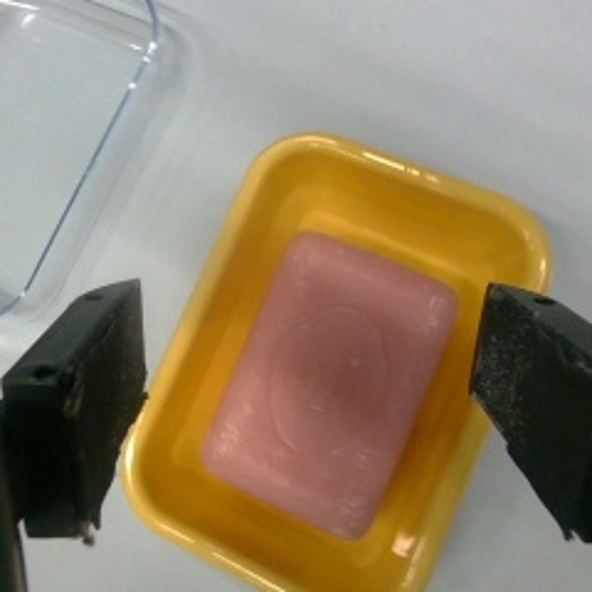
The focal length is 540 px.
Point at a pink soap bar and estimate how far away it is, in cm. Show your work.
Position in the image: (331, 378)
Edge pixels: (278, 503), (383, 259)
Size in the image = √((383 − 278)² + (503 − 259)²) = 266 px
Actual size ≈ 7.4 cm
Distance = focal length × actual size / size in the image = 540 × 7.4 / 266 = 15.0 cm
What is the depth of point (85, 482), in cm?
7.3
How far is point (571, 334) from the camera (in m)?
0.079
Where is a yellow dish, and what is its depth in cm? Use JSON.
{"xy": [331, 188], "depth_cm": 17.4}
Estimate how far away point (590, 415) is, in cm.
7.1
